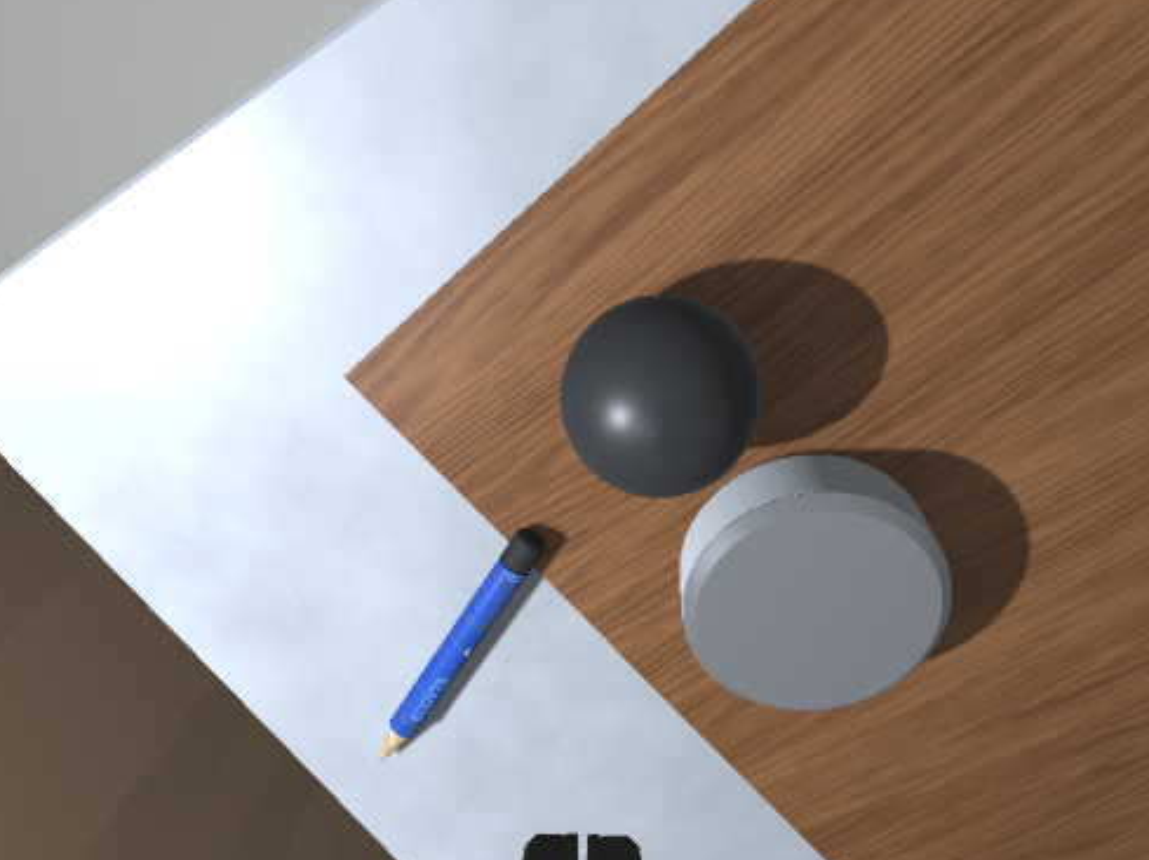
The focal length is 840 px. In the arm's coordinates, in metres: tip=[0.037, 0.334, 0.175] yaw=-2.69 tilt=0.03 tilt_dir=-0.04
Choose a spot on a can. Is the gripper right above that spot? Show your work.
Can: at (811, 583)
Spot straight below the gripper: (622, 417)
Gap right in the picture ≈ 0.059 m
Gap up in the picture ≈ -0.061 m
Picture right, in the arm's axes = (cos(yaw), sin(yaw)) = (cos(-2.69), sin(-2.69)) = (-0.900, -0.436)
Picture up, in the arm's axes = (-sin(yaw), cos(yaw)) = (0.436, -0.900)
Move = gap right × picture right + gap up × picture up = 0.059 × (-0.900, -0.436) + (-0.061) × (0.436, -0.900) = (-0.080, 0.029) m
Goal = tip + move = (0.037, 0.334) + (-0.080, 0.029) = (-0.043, 0.363) m
Distance to move = √((-0.080)² + 0.029²) = 0.085 m
Lined up (within 0.02 m)? 0.085 ≥ 0.02, so no
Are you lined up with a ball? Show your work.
Ball: at (661, 395)
Spot straight below the gripper: (622, 417)
Gap right in the picture ≈ 0.010 m
Gap up in the picture ≈ 0.006 m
Picture right, in the arm's axes = (cos(yaw), sin(yaw)) = (cos(-2.69), sin(-2.69)) = (-0.900, -0.436)
Picture up, in the arm's axes = (-sin(yaw), cos(yaw)) = (0.436, -0.900)
Move = gap right × picture right + gap up × picture up = 0.010 × (-0.900, -0.436) + 0.006 × (0.436, -0.900) = (-0.006, -0.010) m
Goal = tip + move = (0.037, 0.334) + (-0.006, -0.010) = (0.031, 0.324) m
Distance to move = √((-0.006)² + (-0.010)²) = 0.012 m
Lined up (within 0.02 m)? 0.012 < 0.02, so yes
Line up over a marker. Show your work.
Marker: at (464, 637)
Spot straight below the gripper: (622, 417)
Gap right in the picture ≈ -0.057 m
Gap up in the picture ≈ -0.104 m
Picture right, in the arm's axes = (cos(yaw), sin(yaw)) = (cos(-2.69), sin(-2.69)) = (-0.900, -0.436)
Picture up, in the arm's axes = (-sin(yaw), cos(yaw)) = (0.436, -0.900)
Move = gap right × picture right + gap up × picture up = -0.057 × (-0.900, -0.436) + (-0.104) × (0.436, -0.900) = (0.006, 0.118) m
Goal = tip + move = (0.037, 0.334) + (0.006, 0.118) = (0.043, 0.452) m
Distance to move = √(0.006² + 0.118²) = 0.118 m
Lined up before moving (within 0.02 m)? 0.118 ≥ 0.02, so no
